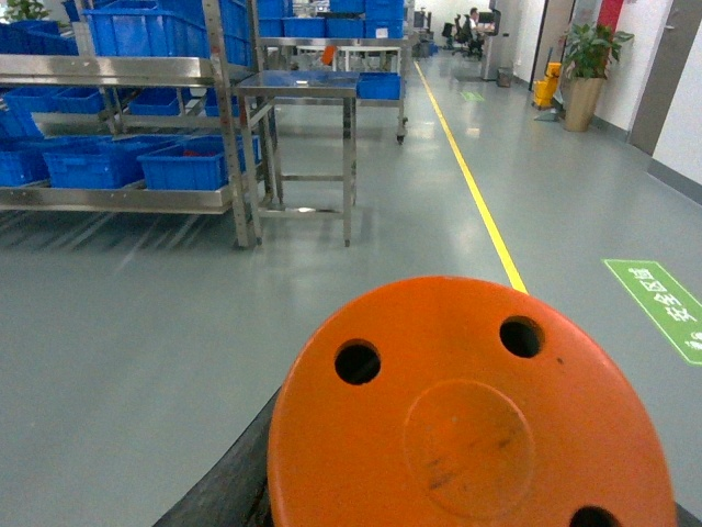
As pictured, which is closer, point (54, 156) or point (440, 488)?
point (440, 488)

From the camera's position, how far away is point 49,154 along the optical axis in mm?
1996

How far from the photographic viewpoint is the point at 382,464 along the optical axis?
0.071 metres

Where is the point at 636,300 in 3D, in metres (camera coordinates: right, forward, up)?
(1.221, 1.928, -0.117)

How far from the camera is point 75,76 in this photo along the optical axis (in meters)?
1.732

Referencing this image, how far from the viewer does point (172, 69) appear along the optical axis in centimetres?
170.3

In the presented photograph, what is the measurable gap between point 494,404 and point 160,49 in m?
1.996

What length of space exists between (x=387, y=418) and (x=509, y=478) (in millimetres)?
21

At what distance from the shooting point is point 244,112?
1.938 metres

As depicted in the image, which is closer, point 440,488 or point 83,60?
point 440,488

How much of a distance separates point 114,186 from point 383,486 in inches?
91.52

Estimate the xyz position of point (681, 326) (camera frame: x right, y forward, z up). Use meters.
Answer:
(1.297, 1.763, -0.213)

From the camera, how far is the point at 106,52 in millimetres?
1701

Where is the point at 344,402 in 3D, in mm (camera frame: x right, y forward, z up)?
(-2, 77, -23)

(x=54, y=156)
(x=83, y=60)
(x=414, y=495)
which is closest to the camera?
(x=414, y=495)

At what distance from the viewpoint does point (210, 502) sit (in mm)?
74

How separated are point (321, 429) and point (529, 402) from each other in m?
0.036

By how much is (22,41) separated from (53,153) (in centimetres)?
58.6

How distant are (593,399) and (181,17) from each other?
6.748 ft

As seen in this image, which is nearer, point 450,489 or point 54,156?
point 450,489

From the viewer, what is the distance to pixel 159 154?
211.9cm

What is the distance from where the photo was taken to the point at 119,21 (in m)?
1.652

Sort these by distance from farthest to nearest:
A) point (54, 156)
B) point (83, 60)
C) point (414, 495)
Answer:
1. point (54, 156)
2. point (83, 60)
3. point (414, 495)
